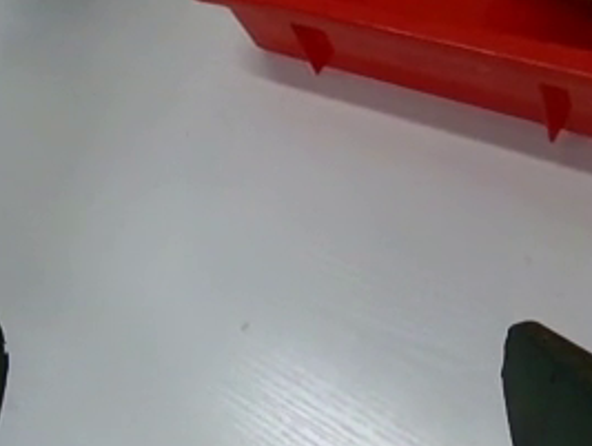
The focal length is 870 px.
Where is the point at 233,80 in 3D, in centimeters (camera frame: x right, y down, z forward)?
(-3.8, -8.7, 53.5)

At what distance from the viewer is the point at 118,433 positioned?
1.453 feet

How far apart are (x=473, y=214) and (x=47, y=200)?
0.877 feet

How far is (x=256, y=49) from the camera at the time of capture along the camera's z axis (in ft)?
1.772

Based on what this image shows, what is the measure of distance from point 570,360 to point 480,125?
13.64 inches

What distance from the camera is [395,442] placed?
1.276 ft

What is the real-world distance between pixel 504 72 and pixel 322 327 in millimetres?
149

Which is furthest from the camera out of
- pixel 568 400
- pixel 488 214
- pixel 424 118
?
pixel 424 118

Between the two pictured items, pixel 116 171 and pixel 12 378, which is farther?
pixel 116 171

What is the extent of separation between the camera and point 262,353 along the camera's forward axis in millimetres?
435

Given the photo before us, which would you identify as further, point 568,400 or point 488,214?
point 488,214

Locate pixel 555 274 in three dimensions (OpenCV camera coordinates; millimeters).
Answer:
(119, 24, 401)

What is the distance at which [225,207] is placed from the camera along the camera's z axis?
0.490 meters

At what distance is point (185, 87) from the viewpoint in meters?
0.547

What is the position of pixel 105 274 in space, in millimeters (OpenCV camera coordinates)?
(-109, 29, 497)

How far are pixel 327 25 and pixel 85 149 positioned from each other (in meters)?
0.199

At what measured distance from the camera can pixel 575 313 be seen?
38.9 centimetres

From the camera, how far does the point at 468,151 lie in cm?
45.0

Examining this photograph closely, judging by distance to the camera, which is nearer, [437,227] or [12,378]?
[437,227]

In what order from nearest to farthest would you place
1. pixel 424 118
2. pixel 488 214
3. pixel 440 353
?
pixel 440 353 < pixel 488 214 < pixel 424 118

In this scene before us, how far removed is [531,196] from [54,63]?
35.2 cm

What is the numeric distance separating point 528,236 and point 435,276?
48mm

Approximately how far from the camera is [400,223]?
17.46 inches
